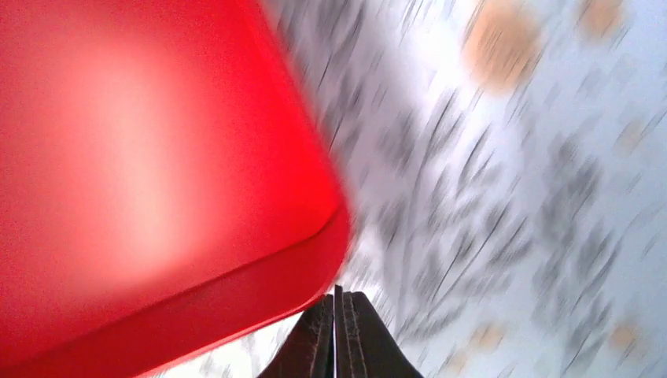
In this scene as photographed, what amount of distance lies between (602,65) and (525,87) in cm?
3.0

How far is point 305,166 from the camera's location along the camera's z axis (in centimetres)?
12.8

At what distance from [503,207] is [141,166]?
0.14 metres

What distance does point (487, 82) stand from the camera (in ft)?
0.41

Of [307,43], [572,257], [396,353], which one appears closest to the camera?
[396,353]

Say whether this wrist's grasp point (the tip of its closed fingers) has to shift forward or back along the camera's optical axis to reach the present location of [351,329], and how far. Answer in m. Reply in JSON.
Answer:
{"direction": "back", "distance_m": 0.024}

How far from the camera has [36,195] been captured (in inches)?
4.97

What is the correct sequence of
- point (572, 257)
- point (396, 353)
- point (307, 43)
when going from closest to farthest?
point (396, 353), point (307, 43), point (572, 257)

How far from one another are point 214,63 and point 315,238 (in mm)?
74

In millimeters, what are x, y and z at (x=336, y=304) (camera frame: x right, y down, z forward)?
(0, 28, 85)

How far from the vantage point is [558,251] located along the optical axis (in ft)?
0.46

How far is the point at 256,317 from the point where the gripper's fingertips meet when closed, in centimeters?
3.8

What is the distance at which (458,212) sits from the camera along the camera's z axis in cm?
13.5

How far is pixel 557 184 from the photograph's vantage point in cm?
13.5

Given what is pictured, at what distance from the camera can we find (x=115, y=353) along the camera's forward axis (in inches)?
5.10

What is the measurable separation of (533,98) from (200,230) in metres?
0.14

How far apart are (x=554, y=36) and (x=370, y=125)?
2.99 inches

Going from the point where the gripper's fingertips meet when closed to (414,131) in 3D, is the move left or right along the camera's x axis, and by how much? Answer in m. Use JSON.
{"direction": "right", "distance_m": 0.028}

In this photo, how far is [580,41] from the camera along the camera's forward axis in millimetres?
125

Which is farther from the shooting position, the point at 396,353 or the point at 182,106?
the point at 182,106

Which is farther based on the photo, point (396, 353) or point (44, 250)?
point (44, 250)

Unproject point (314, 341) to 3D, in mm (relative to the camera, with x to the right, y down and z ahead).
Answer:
(-4, 29, 65)

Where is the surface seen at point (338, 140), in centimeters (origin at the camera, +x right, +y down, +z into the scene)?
(0.1, -1.9, 12.8)

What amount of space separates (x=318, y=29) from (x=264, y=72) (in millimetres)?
25

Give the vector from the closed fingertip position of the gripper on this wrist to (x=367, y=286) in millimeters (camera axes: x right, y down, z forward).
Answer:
(12, 5, 44)

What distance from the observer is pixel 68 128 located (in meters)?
0.12
